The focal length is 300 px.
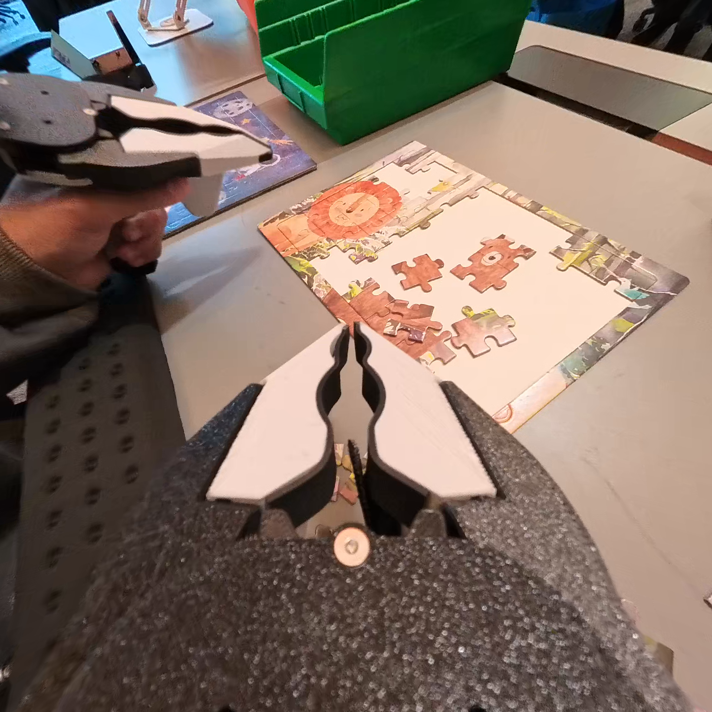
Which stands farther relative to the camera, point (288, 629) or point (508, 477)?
point (508, 477)

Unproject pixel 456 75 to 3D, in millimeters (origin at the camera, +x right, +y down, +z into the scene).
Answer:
(126, -353, 376)

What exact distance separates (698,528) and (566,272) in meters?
0.173

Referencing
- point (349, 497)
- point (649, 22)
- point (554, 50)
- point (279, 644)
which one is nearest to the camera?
point (279, 644)

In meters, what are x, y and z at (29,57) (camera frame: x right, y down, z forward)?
(-1.013, -0.926, 0.926)

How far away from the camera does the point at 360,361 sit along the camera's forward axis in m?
0.131

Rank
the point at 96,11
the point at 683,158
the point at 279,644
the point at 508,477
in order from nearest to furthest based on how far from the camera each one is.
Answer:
the point at 279,644 < the point at 508,477 < the point at 683,158 < the point at 96,11

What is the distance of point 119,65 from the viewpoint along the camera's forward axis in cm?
76.6

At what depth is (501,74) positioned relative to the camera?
0.410 m

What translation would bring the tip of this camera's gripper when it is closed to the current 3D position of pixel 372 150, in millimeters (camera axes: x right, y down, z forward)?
(21, -233, 208)

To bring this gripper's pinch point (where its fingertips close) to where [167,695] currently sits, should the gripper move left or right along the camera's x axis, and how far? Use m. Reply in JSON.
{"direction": "left", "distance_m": 0.023}

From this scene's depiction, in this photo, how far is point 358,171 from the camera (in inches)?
13.43

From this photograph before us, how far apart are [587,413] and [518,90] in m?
0.429

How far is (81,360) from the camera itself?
22.7cm

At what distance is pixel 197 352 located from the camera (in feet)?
0.798

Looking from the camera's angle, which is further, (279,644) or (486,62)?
(486,62)

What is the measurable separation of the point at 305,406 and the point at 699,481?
0.212 metres

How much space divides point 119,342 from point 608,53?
0.667 m

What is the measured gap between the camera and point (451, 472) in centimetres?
6.8

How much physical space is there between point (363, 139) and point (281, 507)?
0.434 meters

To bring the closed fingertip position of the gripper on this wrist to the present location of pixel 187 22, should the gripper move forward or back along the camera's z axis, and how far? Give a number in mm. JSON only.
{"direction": "forward", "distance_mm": 609}

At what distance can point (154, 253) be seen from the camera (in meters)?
0.255

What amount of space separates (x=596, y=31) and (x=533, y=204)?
7.717 ft

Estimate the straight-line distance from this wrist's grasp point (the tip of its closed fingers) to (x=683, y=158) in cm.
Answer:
37.1

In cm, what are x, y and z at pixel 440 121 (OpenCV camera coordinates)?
(10.5, -29.0, 37.0)

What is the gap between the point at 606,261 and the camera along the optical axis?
0.232m

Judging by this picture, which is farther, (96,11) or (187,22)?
(96,11)
